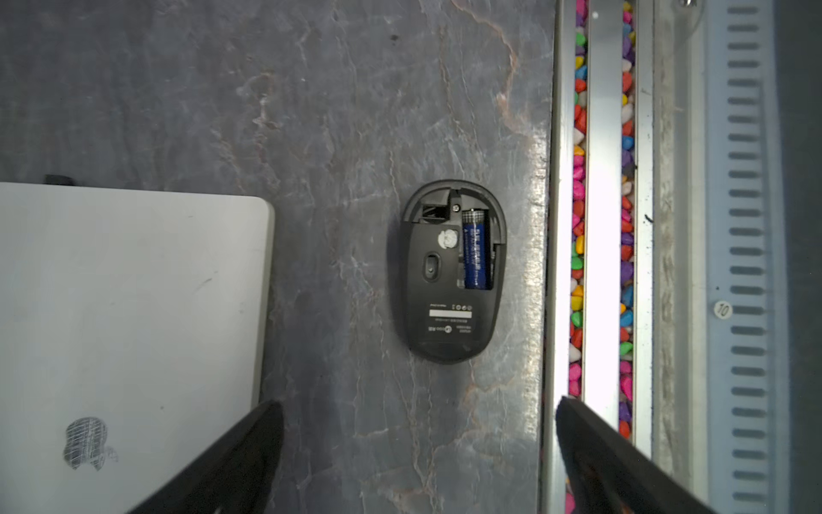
> Give me the width of the black wireless mouse at (452, 232), please. Use meters. Use a full sentence.
For the black wireless mouse at (452, 232), the width is 0.055m.
> What's the depth of the black wireless mouse at (452, 232) in this frame in meters? Use a full sentence.
The scene depth at the black wireless mouse at (452, 232) is 0.161m.
